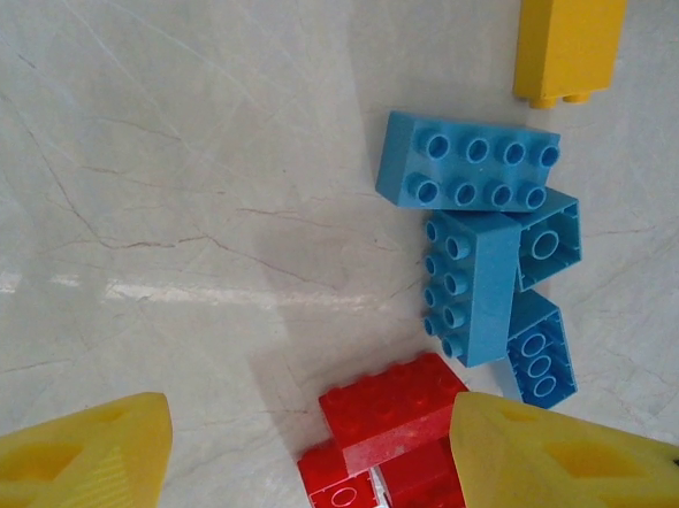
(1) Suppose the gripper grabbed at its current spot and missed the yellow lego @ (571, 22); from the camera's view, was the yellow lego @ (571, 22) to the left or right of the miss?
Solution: right
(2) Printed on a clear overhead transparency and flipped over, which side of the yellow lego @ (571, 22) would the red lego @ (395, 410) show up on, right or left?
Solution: right
